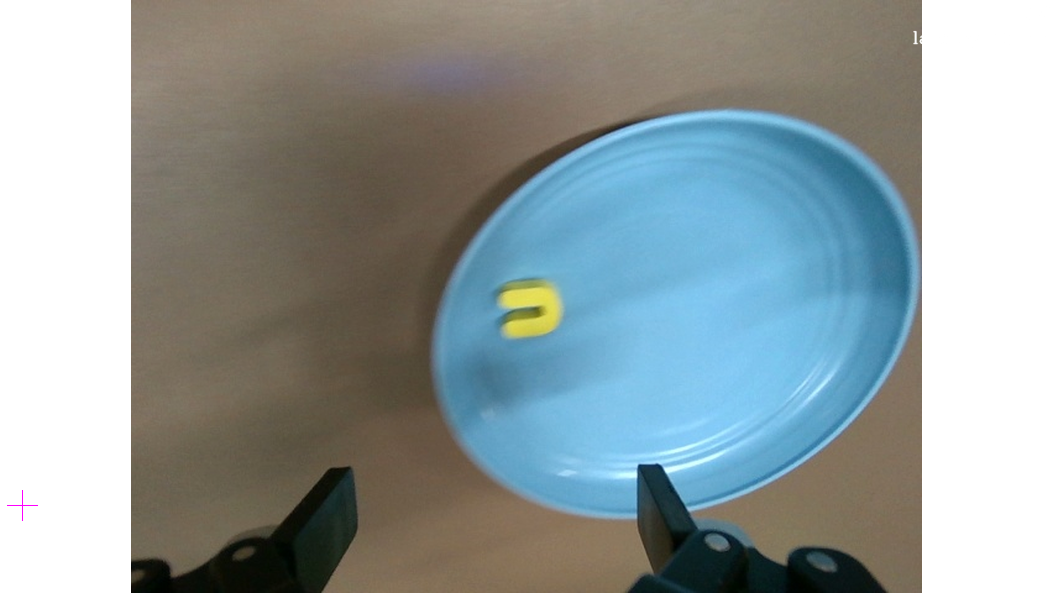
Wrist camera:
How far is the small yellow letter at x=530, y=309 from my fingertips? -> 6.8 centimetres
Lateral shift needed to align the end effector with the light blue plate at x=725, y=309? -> 9.9 centimetres to the right
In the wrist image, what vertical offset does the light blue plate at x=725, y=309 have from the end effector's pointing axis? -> 4.9 centimetres up
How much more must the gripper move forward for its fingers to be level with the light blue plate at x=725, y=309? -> 5.4 centimetres
